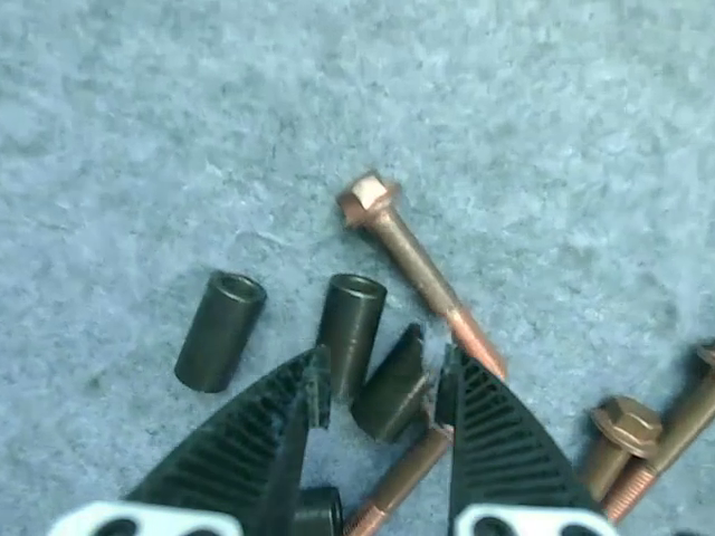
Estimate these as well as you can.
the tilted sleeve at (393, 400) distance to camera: 0.151 m
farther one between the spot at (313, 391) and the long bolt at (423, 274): The long bolt at (423, 274)
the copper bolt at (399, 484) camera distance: 0.164 m
